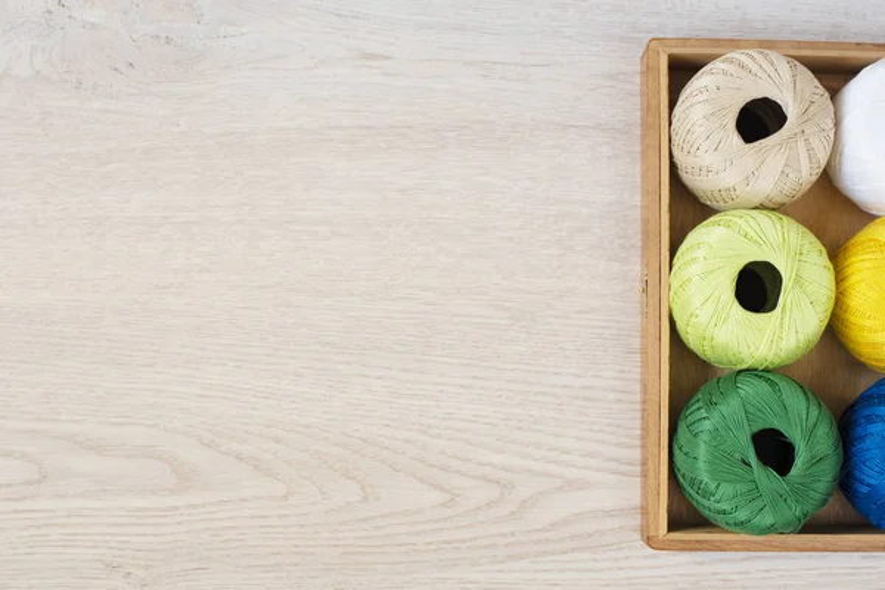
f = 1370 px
1. The dark green yarn ball at (x=757, y=453): how wide? Reply in plain English.
Around 7.7 cm, I'd say.
2. Depth estimate for the dark green yarn ball at (x=757, y=453), please. Reply in plain English.
It's about 65.1 cm away.
